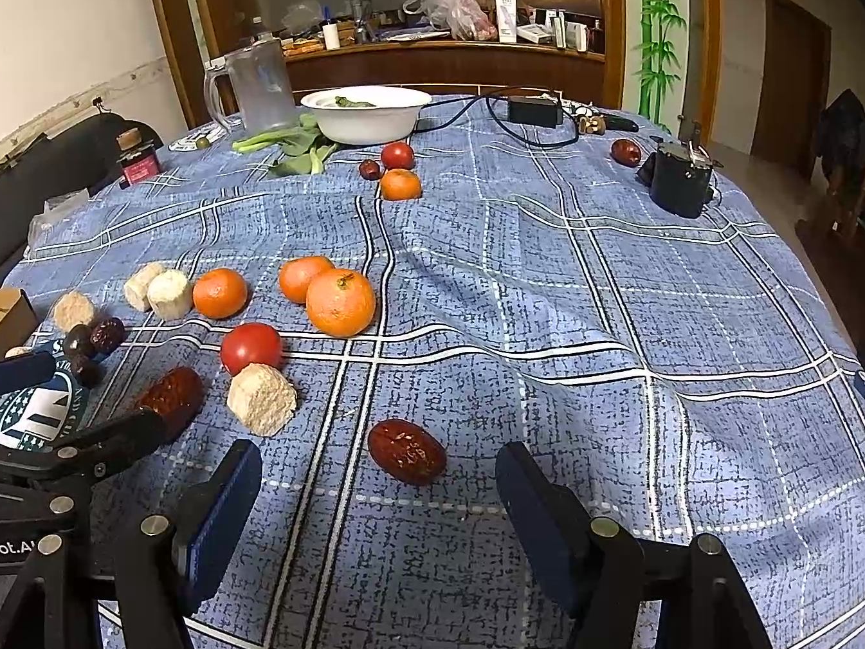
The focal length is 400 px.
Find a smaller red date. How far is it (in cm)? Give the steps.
Pixel: (405, 451)
Edge pixels: (388, 473), (425, 429)
Size in the image = sqrt((425 - 388)^2 + (473 - 429)^2) = 57 px
Actual size: about 2.2 cm
Distance from the camera = focal length * actual size / size in the image = 400 * 2.2 / 57 = 15.4 cm
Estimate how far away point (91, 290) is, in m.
0.284
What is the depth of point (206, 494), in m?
0.082
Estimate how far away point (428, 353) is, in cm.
18.9
